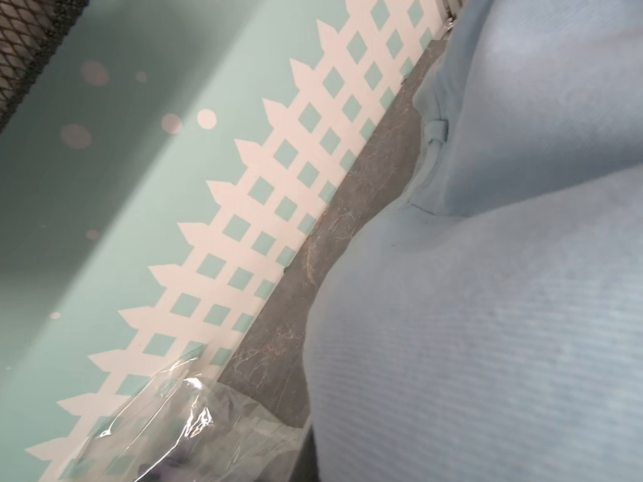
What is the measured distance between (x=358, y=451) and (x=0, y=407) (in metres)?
0.489

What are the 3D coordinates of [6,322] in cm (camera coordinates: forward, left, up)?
(36.1, 30.8, -7.6)

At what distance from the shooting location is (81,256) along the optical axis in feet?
1.228

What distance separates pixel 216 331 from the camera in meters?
0.504

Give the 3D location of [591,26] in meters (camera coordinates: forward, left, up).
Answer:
(0.065, -0.062, 0.046)

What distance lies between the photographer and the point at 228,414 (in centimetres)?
42.7

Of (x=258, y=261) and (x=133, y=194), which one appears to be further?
(x=258, y=261)

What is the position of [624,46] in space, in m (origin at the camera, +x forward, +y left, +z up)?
(0.058, -0.063, 0.038)

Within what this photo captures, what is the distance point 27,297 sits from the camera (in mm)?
363

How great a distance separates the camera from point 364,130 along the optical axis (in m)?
0.526

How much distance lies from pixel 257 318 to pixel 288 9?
38.9cm

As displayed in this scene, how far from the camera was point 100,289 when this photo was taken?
0.396 metres

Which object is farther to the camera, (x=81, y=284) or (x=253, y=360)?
(x=253, y=360)

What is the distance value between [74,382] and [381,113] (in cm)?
54.4

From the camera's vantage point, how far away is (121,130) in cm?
35.4

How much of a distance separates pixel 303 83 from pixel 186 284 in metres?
0.297

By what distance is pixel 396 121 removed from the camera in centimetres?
47.8

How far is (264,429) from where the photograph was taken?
0.396 m

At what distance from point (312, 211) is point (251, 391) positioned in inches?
10.28

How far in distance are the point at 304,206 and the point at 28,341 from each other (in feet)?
1.132

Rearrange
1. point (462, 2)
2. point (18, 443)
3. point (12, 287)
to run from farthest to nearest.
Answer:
point (462, 2) → point (18, 443) → point (12, 287)

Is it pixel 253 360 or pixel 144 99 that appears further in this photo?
pixel 253 360

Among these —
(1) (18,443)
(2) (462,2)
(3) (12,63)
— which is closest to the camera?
(3) (12,63)
